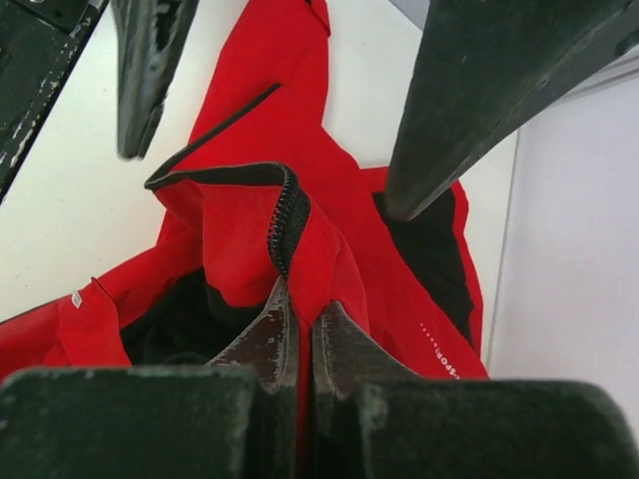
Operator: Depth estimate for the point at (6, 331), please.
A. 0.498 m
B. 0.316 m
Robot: B
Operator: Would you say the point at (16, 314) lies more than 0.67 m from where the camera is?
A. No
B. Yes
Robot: A
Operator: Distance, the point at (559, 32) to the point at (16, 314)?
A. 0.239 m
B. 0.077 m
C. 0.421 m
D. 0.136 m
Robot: C
